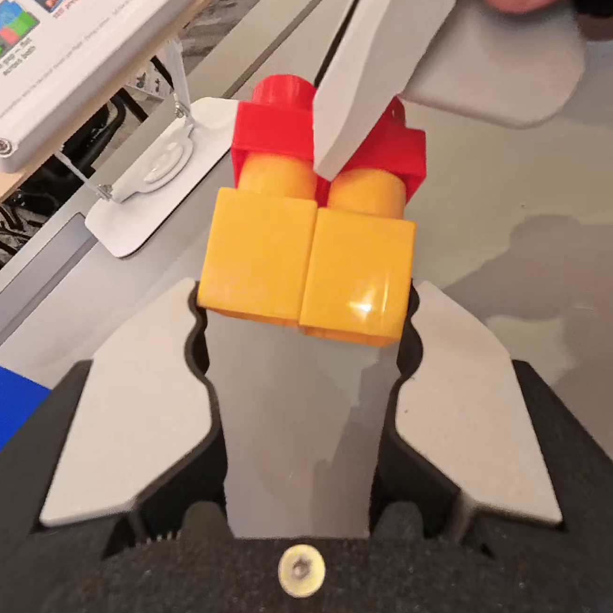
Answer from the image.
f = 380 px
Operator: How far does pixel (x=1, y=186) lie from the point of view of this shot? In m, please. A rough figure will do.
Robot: 0.29
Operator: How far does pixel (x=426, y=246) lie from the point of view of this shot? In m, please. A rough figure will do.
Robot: 0.22
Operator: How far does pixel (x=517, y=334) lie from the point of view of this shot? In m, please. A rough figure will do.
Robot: 0.18
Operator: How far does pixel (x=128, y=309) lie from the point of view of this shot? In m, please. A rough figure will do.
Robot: 0.34
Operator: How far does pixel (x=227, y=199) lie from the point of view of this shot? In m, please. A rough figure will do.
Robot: 0.12
